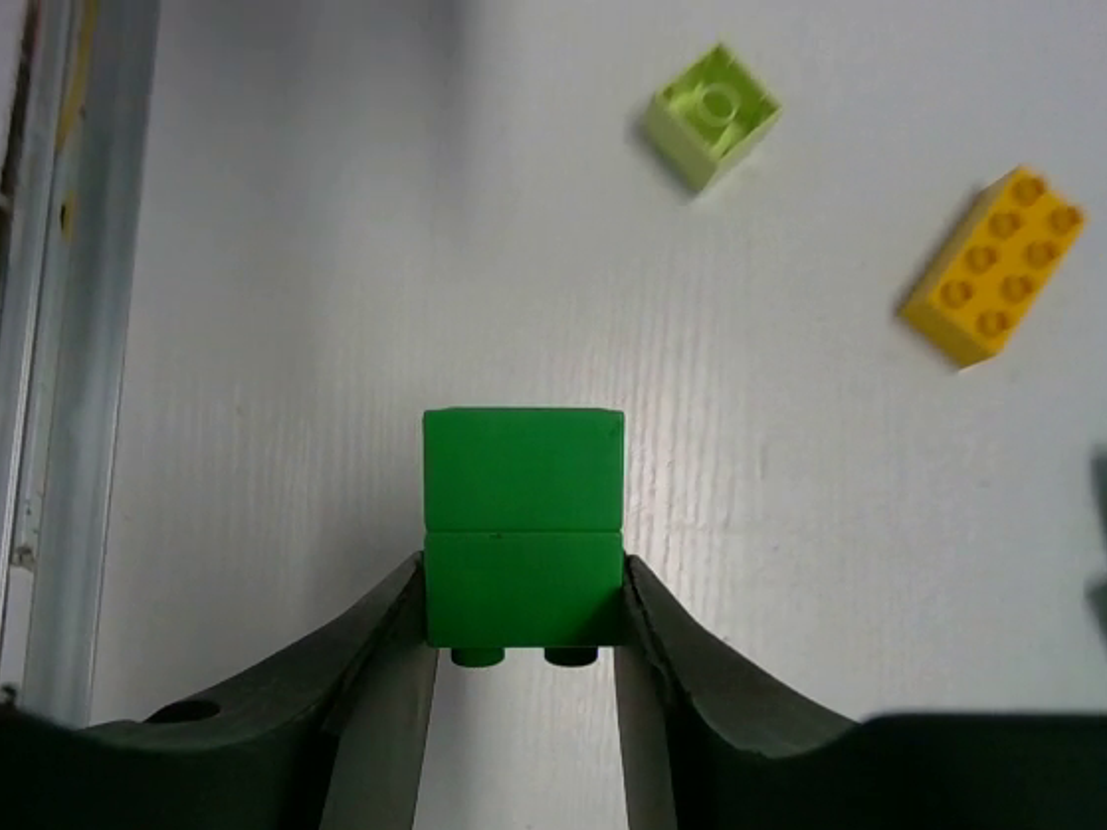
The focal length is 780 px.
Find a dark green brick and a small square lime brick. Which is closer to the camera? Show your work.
Dark green brick: at (505, 470), depth ~ 12.3 cm
Small square lime brick: at (707, 117), depth ~ 25.5 cm
Compare the depths: 12.3 < 25.5
Closer: dark green brick
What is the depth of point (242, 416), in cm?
24.5
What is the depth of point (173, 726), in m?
0.069
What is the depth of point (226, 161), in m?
0.252
